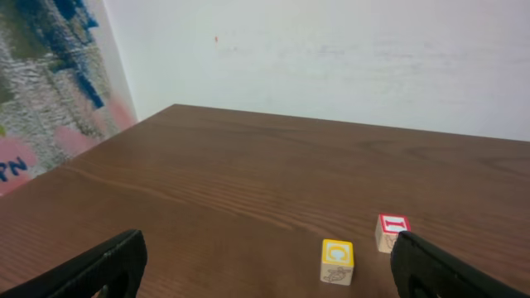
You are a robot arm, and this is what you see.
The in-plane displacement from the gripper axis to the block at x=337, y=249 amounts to 3 inches to the right and 5 inches down.
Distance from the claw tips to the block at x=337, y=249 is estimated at 8 inches.
